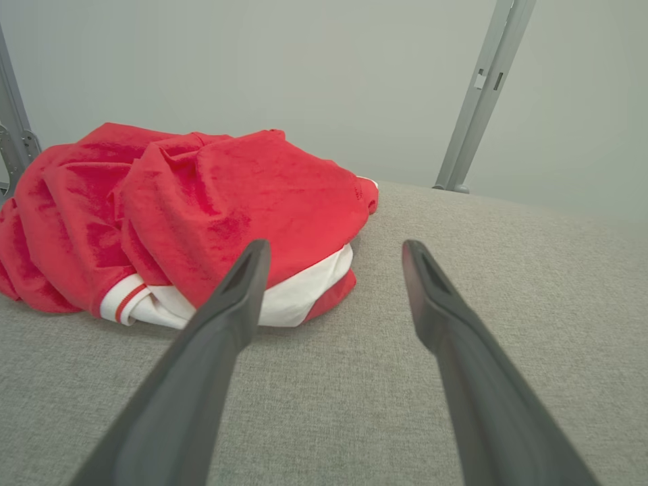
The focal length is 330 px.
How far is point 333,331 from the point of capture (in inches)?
9.14

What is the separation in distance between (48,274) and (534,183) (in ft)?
3.047

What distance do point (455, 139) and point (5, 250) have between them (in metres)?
0.770

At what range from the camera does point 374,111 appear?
2.300 feet

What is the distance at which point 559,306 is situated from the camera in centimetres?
27.9

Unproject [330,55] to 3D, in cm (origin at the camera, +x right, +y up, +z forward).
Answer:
(1.4, 37.4, 64.2)

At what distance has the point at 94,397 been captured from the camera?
0.182 metres

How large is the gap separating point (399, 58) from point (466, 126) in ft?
0.696

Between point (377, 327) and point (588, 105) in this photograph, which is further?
point (588, 105)

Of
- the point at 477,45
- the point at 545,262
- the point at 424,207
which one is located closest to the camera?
the point at 545,262

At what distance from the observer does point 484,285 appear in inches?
11.36

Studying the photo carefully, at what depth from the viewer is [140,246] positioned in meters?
0.202

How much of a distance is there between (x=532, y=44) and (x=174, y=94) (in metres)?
0.744

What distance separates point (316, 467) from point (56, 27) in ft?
2.909

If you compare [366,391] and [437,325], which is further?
[366,391]

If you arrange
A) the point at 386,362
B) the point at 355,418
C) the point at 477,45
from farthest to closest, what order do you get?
the point at 477,45 > the point at 386,362 > the point at 355,418

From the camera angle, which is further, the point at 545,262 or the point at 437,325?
the point at 545,262

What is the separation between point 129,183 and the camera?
20.2 centimetres

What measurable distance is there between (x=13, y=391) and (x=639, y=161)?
1.124 m

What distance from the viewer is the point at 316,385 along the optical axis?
202 millimetres

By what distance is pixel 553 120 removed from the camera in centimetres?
70.7

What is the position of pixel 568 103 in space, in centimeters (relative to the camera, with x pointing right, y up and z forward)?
(52.9, 30.2, 68.5)

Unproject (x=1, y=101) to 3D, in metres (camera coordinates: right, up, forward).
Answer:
(-0.697, 0.306, 0.673)
